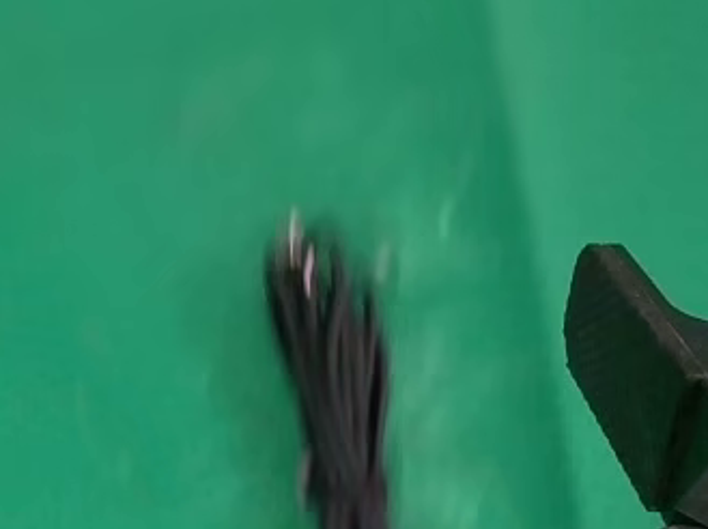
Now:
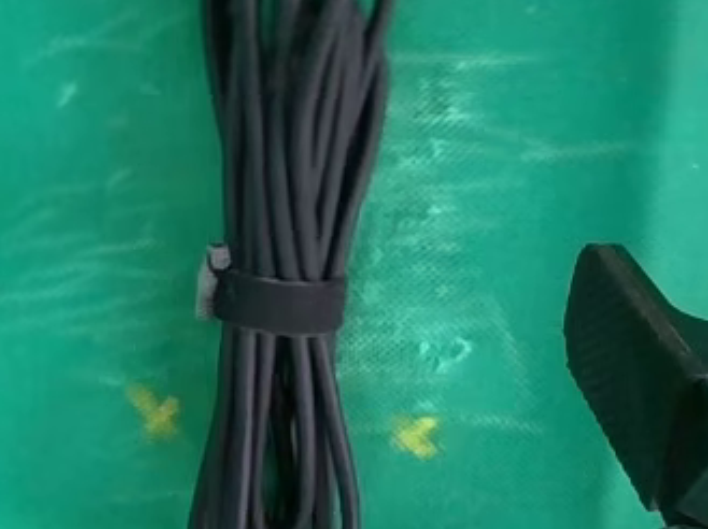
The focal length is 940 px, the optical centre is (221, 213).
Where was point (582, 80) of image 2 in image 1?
[503, 325]
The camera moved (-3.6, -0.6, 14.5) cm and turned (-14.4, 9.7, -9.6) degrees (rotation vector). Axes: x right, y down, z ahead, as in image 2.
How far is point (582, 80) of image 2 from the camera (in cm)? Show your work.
Match in image 1: (503, 325)
Lens distortion: small
Corrected for the turn = (503, 325) rotated by (14.4, -9.7, 9.6) degrees = (334, 119)
Disparity in x = 334 − 582 = -248 px
Pixels from centre = 334 − 221 = 113 px
Depth = (focal length × move right − pixels from centre × move ahead) ÷ disparity = (940 × (-3.6) − 113 × 14.5) ÷ (-248) = (-3384 − 1638.5) ÷ (-248) = -5022.5 ÷ (-248) = 20.3 cm
